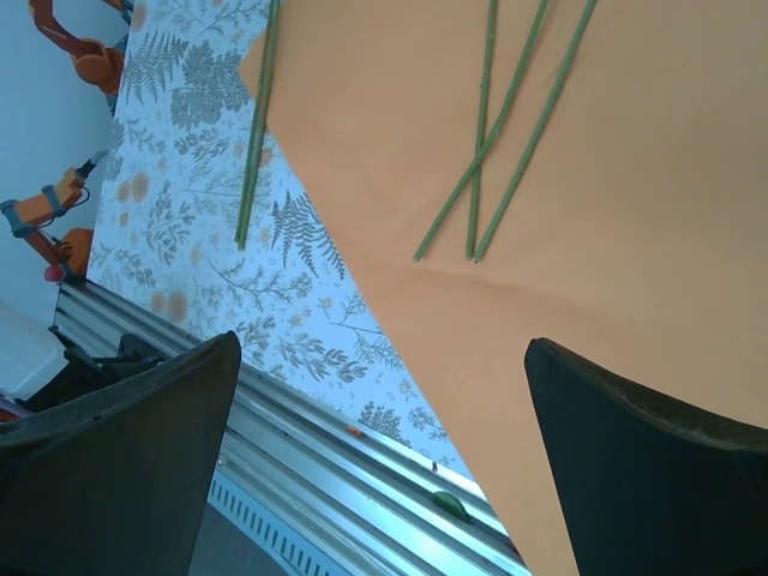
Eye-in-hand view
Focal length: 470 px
**teleop check: sideways distance from claw to the green stem at pixel (558, 84)? No need to be exact. Reply in plain English.**
Approximately 119 mm to the right.

**How far does the paper at pixel (625, 257) sit to either side of the jaws? No need to be exact. Reply in plain English.**
Something like 152 mm to the right.

**Give the along-axis distance from the fingertip plane to the paper at pixel (625, 257). No need to be exact. Reply in plain English.**
124 mm.

**Along the approach direction, how far is the green stem at pixel (558, 84) past the fingertips? No need to be exact. Reply in plain English.**
232 mm or so.

